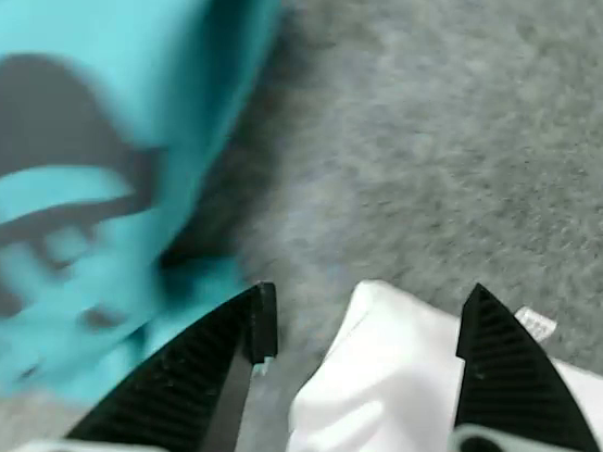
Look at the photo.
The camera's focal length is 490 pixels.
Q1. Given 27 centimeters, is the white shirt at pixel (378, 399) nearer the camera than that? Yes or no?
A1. yes

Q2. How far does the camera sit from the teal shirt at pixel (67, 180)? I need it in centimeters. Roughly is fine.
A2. 10 centimeters

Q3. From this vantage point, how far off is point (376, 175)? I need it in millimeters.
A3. 167 millimeters

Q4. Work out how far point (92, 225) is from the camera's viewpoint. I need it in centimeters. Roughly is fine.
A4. 11 centimeters

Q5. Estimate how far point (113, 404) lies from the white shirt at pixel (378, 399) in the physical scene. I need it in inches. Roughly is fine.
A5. 5 inches

